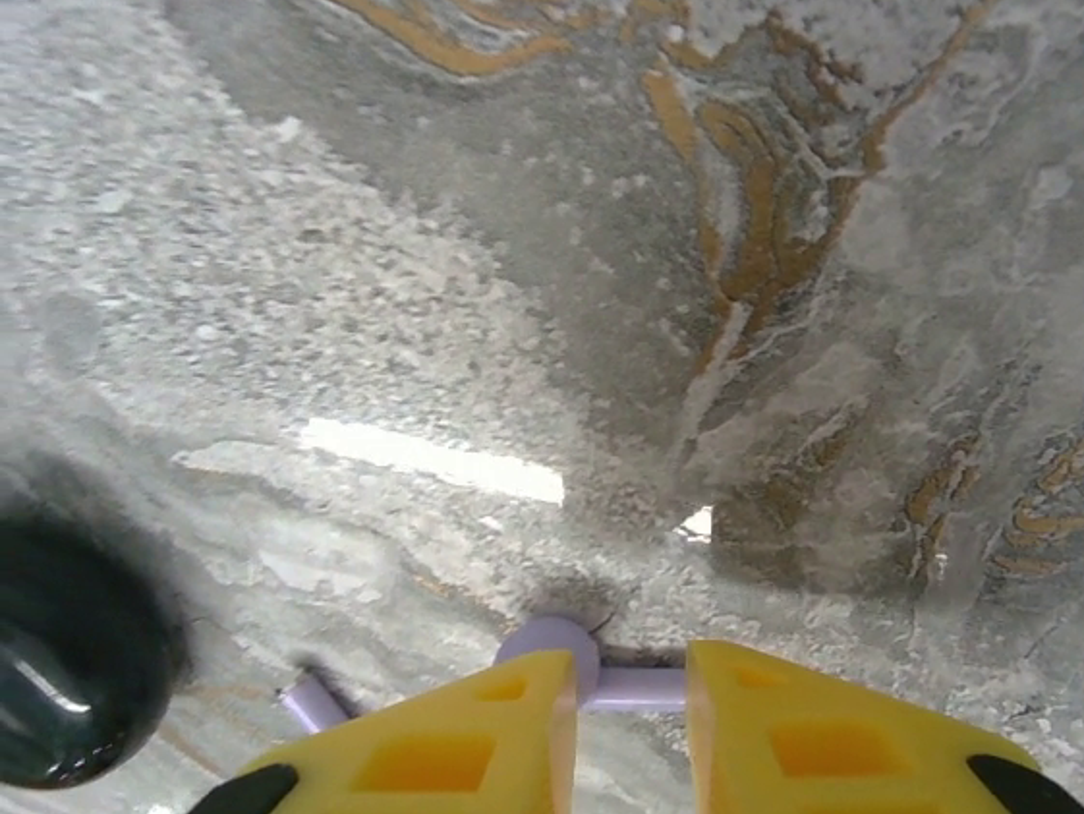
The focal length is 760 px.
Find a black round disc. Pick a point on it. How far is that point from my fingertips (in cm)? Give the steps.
Where the fingertips would meet: pixel (629, 679), depth ~ 9.3 cm
Black round disc: pixel (68, 654), depth ~ 11.6 cm
Ahead = object depth - fingertip depth = 11.6 - 9.3 = 2.3 cm
Right of the fingertips ~ -8.7 cm
Down from the fingertips ~ 0.5 cm
Straight-line distance = sqrt(ahead**2 + right**2 + down**2) = sqrt(2.3**2 + (-8.7)**2 + 0.5**2) = 9.0 cm
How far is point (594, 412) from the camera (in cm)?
9.9
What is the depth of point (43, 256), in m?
0.11
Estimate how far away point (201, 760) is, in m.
0.15
